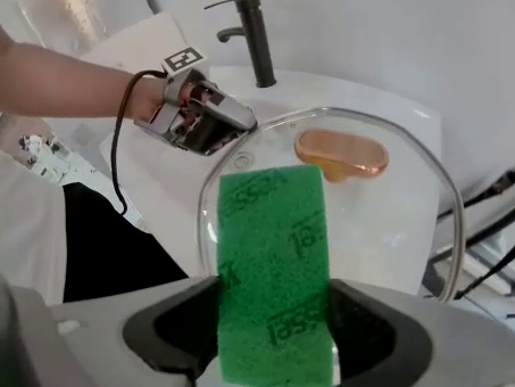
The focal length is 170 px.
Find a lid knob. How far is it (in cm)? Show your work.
Pixel: (341, 151)
Edge pixels: (294, 150), (386, 165)
Size in the image = √((386 - 294)² + (165 - 150)²) = 93 px
Physical size ≈ 7.0 cm
Depth = focal length × physical size / size in the image = 170 × 7.0 / 93 = 12.8 cm
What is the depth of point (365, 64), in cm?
24.8
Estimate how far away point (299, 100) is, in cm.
29.2
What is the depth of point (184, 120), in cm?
22.8
